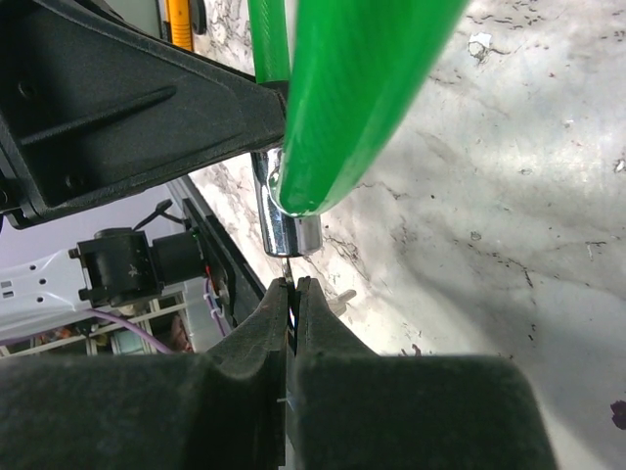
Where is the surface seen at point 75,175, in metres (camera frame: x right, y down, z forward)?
(-0.078, -0.020, 0.124)

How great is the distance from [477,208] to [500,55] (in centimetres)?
4.4

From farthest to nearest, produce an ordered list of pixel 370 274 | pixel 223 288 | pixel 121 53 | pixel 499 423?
pixel 223 288, pixel 370 274, pixel 121 53, pixel 499 423

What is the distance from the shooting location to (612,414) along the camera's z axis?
100 millimetres

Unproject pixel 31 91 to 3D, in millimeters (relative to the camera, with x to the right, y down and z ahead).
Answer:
(-89, -46, 118)

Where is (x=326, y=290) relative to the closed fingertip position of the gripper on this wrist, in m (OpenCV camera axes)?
(0.012, 0.012, 0.084)

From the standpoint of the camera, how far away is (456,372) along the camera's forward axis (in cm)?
3.3

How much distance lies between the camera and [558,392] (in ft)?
0.366

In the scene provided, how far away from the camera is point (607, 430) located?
102 mm

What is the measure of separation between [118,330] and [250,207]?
273.9 cm

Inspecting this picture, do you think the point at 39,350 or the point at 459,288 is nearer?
the point at 459,288

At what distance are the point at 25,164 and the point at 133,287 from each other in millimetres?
348

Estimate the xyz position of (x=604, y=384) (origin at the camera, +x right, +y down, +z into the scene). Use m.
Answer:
(0.076, 0.038, 0.099)

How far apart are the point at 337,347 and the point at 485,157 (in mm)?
74

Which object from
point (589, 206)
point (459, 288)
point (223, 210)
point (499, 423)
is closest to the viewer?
point (499, 423)

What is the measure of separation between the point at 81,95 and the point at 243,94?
0.052m

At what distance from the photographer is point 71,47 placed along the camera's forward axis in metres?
0.116

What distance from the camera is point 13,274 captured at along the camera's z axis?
0.384 meters

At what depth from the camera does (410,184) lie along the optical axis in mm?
146

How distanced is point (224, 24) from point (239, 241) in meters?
0.189

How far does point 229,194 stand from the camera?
0.366 metres

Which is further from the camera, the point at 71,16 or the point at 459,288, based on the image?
the point at 459,288

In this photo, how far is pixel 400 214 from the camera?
0.155 metres

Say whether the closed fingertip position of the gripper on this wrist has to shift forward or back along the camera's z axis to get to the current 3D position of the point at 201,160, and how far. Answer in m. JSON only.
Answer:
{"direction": "back", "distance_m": 0.028}

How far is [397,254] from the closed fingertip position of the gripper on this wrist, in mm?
45

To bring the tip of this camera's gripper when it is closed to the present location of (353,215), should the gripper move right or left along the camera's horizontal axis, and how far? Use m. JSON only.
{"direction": "right", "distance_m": 0.024}

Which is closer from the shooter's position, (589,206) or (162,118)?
(589,206)
